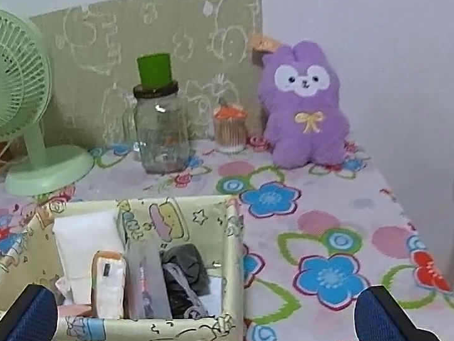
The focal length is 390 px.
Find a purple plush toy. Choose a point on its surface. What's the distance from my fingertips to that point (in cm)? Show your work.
Where the fingertips would meet: pixel (208, 288), depth ~ 12.9 cm
Purple plush toy: pixel (300, 87), depth ~ 58.1 cm
Forward = object depth - fingertip depth = 58.1 - 12.9 = 45.2 cm
Right of the fingertips ~ 14.8 cm
Down from the fingertips ~ -18.4 cm
Total distance = sqrt(forward**2 + right**2 + down**2) = sqrt(45.2**2 + 14.8**2 + (-18.4)**2) = 51.0 cm
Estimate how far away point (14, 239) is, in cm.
49.4
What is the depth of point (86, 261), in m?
0.341
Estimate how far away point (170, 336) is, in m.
0.224
